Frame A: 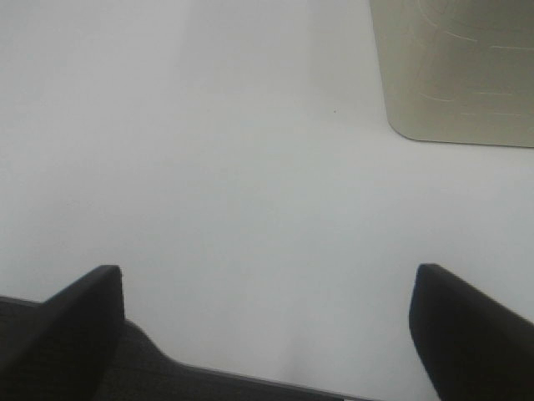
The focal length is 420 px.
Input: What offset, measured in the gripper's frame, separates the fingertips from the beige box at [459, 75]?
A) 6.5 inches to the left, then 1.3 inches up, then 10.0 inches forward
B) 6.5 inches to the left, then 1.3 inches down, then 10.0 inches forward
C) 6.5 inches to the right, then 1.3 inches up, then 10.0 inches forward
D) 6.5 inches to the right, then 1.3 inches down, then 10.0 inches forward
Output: C) 6.5 inches to the right, then 1.3 inches up, then 10.0 inches forward
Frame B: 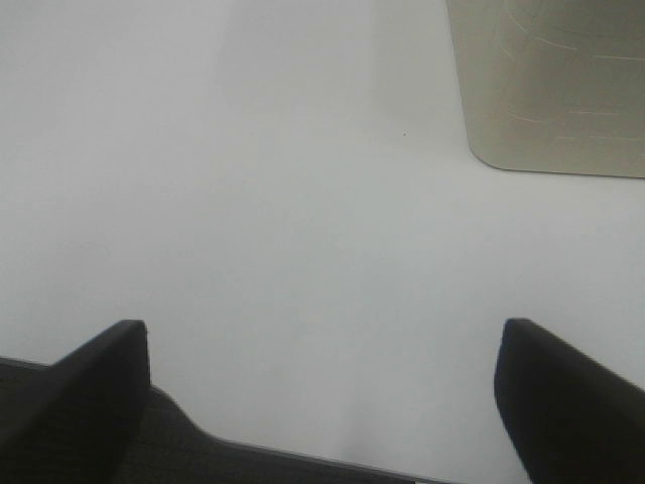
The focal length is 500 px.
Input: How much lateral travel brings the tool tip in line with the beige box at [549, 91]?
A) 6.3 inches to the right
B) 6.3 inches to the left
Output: A) 6.3 inches to the right
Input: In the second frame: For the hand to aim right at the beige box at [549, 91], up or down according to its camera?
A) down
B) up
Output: B) up
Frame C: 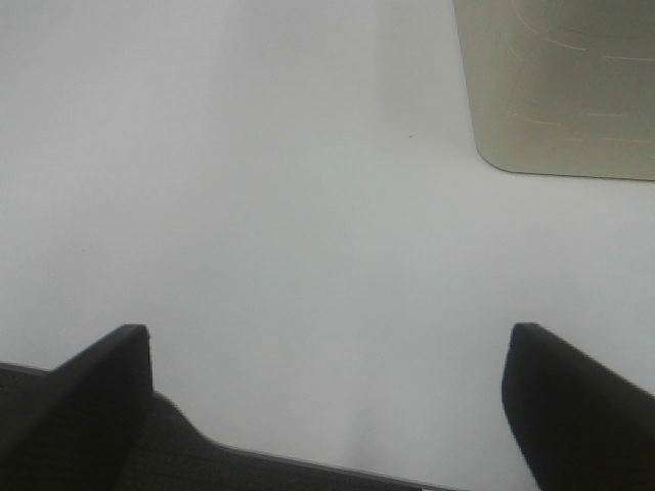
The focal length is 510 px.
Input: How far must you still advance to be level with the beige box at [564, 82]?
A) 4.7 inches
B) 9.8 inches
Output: B) 9.8 inches
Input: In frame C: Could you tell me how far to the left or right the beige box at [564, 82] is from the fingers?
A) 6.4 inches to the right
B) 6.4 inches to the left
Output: A) 6.4 inches to the right
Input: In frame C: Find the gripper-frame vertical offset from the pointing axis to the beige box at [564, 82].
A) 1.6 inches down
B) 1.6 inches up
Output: B) 1.6 inches up
